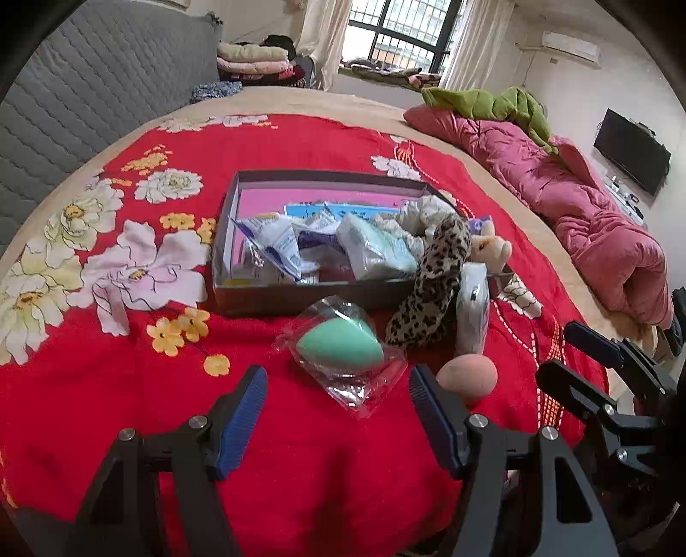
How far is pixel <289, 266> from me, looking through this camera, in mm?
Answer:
~179 millimetres
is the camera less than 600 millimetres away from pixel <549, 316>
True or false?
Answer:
true
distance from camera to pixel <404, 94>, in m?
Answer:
~2.208 metres
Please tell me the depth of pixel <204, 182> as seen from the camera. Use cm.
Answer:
~31.4 centimetres
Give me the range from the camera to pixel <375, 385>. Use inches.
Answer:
~6.6 inches
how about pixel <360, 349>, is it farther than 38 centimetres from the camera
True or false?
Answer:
false
